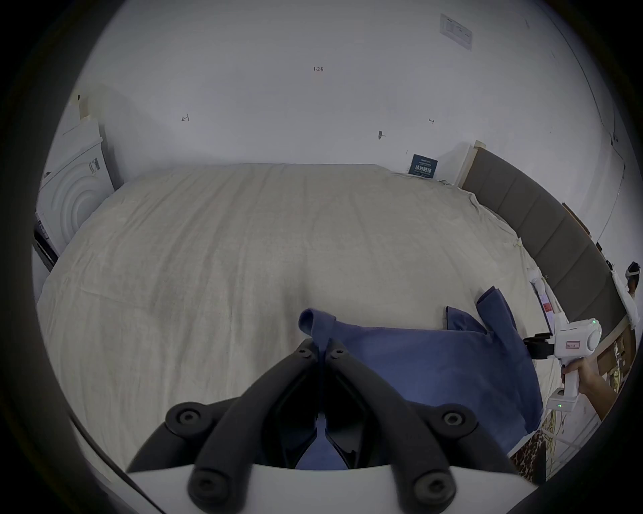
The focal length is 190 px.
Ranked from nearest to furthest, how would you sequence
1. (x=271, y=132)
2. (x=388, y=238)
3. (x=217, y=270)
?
(x=217, y=270) → (x=388, y=238) → (x=271, y=132)

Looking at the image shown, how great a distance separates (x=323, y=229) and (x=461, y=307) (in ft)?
1.198

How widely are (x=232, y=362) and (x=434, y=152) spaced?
123.4 centimetres

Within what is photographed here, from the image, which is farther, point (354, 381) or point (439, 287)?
point (439, 287)

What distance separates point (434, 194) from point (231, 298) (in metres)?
0.859

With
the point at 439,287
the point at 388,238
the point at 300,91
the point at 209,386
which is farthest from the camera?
the point at 300,91

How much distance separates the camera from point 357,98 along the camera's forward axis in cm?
65.4

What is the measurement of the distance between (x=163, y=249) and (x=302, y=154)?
2.429ft

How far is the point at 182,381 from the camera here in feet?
0.605

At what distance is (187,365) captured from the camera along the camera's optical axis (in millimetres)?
202

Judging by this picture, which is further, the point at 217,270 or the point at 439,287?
the point at 439,287

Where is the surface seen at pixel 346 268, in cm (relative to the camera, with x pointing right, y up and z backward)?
(4.8, -2.1, -37.0)

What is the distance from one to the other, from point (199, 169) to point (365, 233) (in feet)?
2.672

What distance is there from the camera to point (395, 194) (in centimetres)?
64.6

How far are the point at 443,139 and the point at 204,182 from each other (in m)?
1.200

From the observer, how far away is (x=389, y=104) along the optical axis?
67.3 cm

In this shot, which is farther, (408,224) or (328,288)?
(408,224)

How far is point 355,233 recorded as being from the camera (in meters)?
0.448

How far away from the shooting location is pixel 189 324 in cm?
24.6

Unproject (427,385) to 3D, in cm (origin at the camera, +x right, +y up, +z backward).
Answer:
(14.8, -17.9, -19.9)

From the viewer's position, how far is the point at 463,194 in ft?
2.558

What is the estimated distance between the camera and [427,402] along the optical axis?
0.604 feet

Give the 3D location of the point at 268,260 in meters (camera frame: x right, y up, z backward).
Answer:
(-0.104, -0.006, -0.361)
